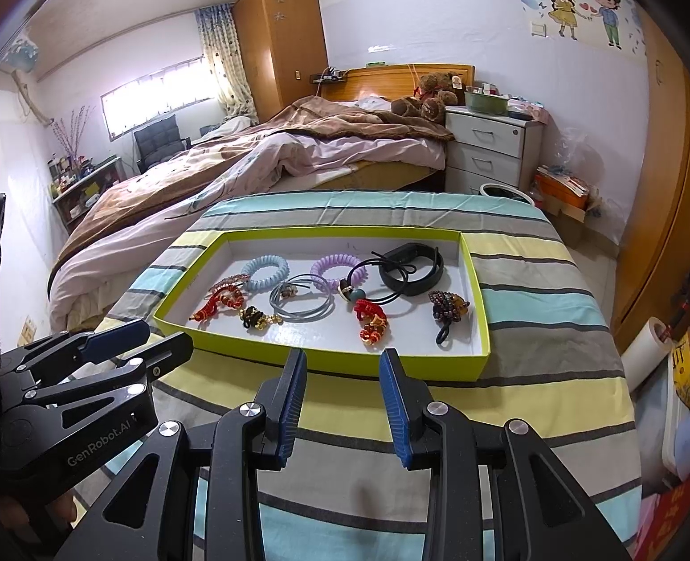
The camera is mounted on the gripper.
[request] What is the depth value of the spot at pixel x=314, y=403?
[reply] 17.5 centimeters
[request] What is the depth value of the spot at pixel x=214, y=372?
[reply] 20.0 centimeters
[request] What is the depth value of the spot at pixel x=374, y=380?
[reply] 18.7 centimeters
